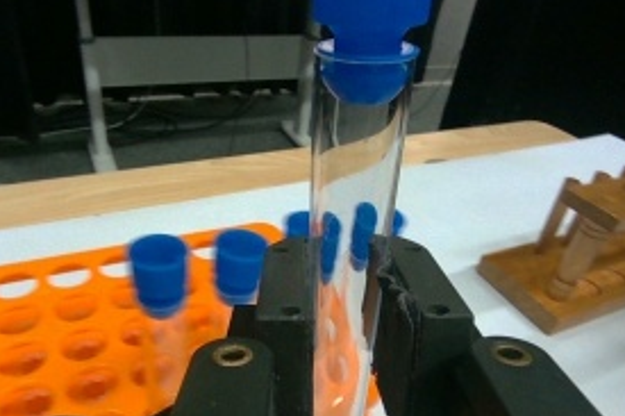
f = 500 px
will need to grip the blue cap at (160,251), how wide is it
1.3 cm.
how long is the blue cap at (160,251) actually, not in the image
2.2 cm.
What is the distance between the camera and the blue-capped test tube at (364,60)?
6.6 cm.
